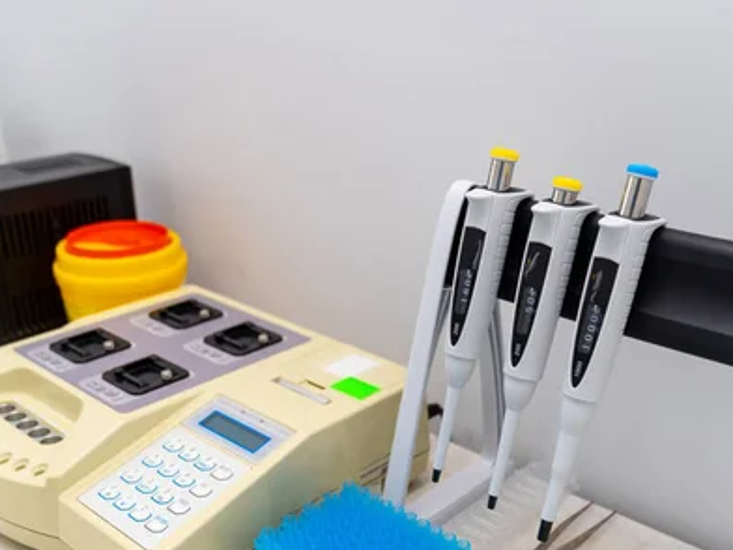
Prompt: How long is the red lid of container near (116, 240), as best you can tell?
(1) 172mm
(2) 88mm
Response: 2

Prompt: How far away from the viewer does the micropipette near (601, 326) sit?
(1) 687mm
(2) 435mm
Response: 1

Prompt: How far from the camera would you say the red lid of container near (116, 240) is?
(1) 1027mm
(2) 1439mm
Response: 1

